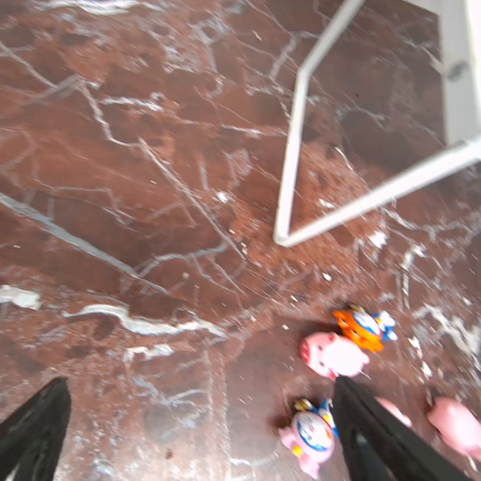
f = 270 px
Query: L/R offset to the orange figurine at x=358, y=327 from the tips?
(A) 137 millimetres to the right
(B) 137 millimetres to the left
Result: A
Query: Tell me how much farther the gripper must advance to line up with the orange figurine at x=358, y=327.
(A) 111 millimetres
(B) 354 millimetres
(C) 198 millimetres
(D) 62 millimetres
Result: A
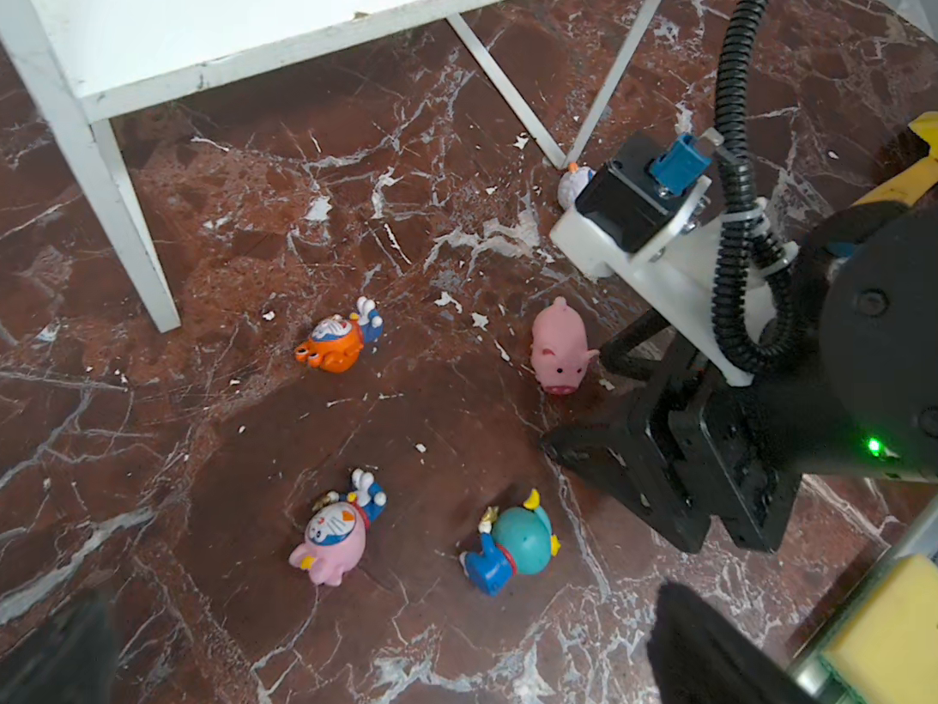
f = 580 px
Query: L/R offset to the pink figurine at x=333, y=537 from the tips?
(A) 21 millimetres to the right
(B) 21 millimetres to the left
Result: B
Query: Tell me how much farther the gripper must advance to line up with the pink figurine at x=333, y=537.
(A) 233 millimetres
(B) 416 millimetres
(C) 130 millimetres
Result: C
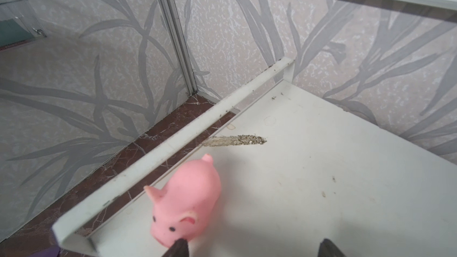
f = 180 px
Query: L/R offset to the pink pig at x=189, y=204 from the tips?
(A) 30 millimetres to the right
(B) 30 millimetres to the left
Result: B
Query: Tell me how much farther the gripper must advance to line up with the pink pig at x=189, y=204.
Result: 9 millimetres
